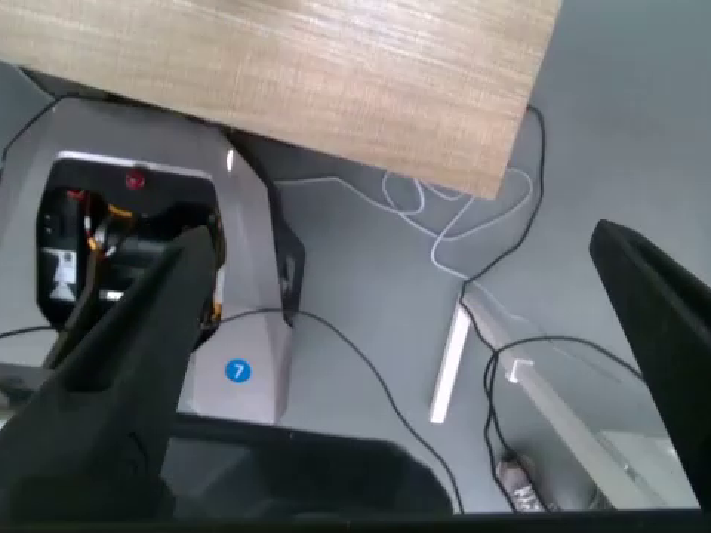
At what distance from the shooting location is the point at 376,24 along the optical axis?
30.9cm

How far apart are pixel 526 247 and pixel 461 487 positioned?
677 mm

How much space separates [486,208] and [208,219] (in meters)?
0.606

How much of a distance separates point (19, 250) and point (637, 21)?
1.291m

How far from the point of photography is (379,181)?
1.079 m

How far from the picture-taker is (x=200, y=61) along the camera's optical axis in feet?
1.009

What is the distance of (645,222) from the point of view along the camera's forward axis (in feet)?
3.653

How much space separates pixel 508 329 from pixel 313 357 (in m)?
0.475

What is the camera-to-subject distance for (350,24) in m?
0.308

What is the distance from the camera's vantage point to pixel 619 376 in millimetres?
1200

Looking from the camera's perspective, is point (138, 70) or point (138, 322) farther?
point (138, 70)

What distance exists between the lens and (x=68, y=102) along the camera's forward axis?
840mm

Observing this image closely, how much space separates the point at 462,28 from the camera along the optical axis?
0.313 meters

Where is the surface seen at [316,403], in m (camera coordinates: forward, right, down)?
(1.220, -0.096, 0.342)

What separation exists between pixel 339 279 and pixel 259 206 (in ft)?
0.958

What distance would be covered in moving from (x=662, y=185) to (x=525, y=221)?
32.6 centimetres

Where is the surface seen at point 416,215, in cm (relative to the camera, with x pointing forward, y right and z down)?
(109.8, 14.1, -11.7)

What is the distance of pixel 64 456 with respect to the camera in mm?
64

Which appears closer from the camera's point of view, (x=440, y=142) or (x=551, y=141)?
(x=440, y=142)

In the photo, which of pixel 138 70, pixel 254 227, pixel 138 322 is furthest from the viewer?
pixel 254 227

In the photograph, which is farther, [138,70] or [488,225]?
[488,225]

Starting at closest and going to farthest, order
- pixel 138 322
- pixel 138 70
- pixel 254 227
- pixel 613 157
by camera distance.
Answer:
pixel 138 322 < pixel 138 70 < pixel 254 227 < pixel 613 157

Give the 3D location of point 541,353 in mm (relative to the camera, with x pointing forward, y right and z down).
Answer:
(1177, 455, 210)
